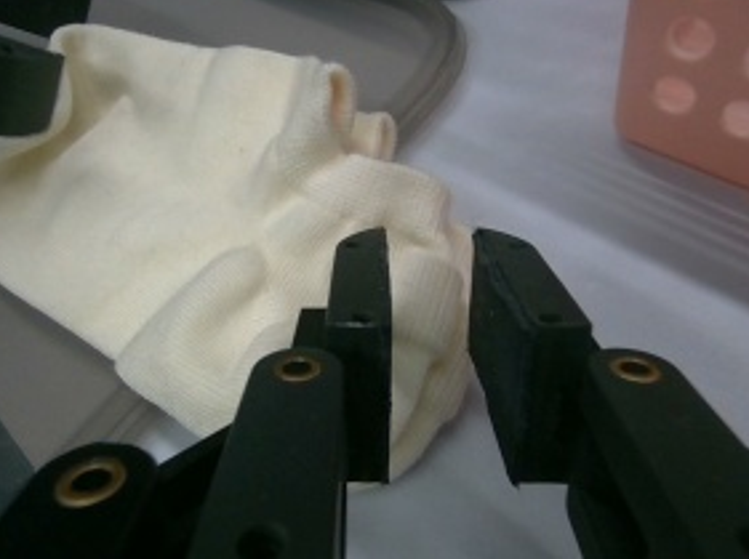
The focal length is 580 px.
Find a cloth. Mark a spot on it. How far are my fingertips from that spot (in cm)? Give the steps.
Where the fingertips would meet: at (425, 273), depth ≈ 11.2 cm
Cloth: at (158, 219), depth ≈ 13.4 cm
Forward = object depth - fingertip depth = 13.4 - 11.2 = 2.2 cm
Right of the fingertips ≈ -6.0 cm
Down from the fingertips ≈ -1.1 cm
Total distance = sqrt(forward^2 + right^2 + down^2) = sqrt(2.2^2 + (-6.0)^2 + (-1.1)^2) = 6.5 cm
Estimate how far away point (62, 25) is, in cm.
17.4
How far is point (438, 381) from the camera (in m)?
0.097
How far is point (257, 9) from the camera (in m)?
0.214
